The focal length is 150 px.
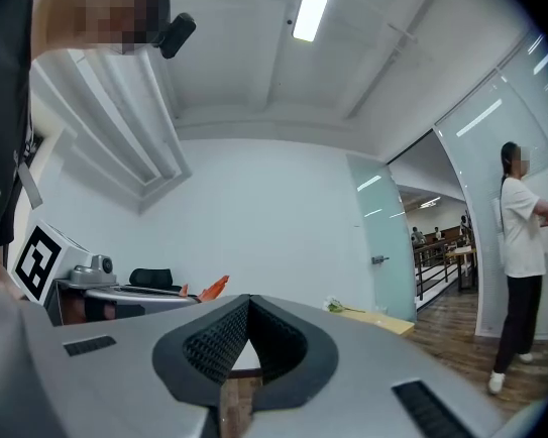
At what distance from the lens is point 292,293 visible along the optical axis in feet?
4.266

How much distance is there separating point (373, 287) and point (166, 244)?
7.252 feet

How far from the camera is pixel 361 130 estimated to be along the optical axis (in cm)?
240.4

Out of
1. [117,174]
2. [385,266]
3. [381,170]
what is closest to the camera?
[117,174]

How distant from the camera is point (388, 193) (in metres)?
1.893

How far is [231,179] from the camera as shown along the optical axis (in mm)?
1472

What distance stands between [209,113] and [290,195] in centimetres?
164.6

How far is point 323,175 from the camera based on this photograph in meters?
1.755

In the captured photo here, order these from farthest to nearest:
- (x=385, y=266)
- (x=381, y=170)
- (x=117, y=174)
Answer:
(x=381, y=170) > (x=385, y=266) > (x=117, y=174)

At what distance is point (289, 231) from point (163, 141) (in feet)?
4.408

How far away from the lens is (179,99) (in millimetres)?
1547

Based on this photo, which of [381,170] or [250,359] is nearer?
[250,359]

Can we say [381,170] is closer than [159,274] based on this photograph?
No

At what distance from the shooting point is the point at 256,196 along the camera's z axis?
4.859 ft

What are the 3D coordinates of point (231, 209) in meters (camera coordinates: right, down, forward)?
(-0.396, -0.092, 1.387)

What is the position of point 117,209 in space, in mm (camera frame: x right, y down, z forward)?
(-1291, -95, 888)

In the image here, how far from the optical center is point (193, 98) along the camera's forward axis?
5.353 ft

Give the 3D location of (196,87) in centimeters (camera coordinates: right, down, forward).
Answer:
(-96.5, -176.5, 149.4)

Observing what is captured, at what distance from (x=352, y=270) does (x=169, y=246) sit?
6.023 feet

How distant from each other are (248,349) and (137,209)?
167.6 cm

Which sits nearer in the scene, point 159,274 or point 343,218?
point 159,274

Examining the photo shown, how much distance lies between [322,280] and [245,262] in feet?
2.489

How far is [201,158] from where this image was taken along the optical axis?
1464 millimetres
